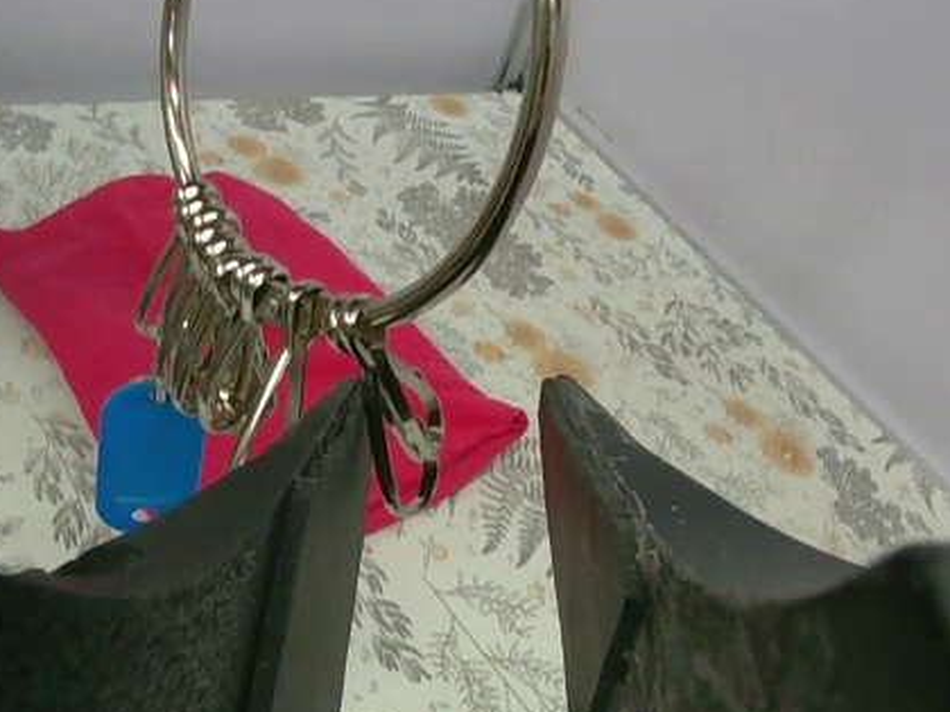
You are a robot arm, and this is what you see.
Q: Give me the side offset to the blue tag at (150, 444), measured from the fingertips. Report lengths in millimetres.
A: left: 66
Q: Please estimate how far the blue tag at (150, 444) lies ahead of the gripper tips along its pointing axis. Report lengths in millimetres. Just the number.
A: 13
